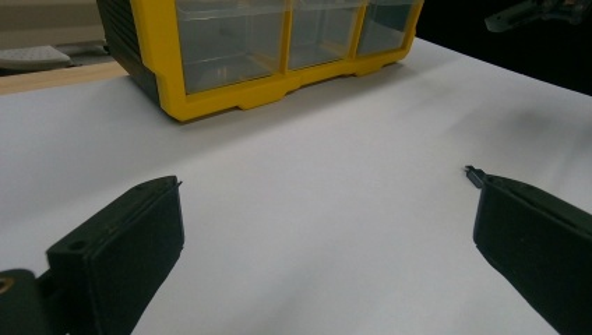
Please estimate how far the point at (52, 179) lies from the point at (307, 179). (Unit: cm)

Approx. 18.3 centimetres

Compute the depth of the point at (152, 123) in camera coordinates. (Unit: cm)

Approx. 27.7 centimetres

Guess how far the point at (52, 179) is from the lens. (Unit: cm)

Approx. 21.0 centimetres

Can you see whether the point at (246, 187) or the point at (293, 101) is farther from the camera?

The point at (293, 101)

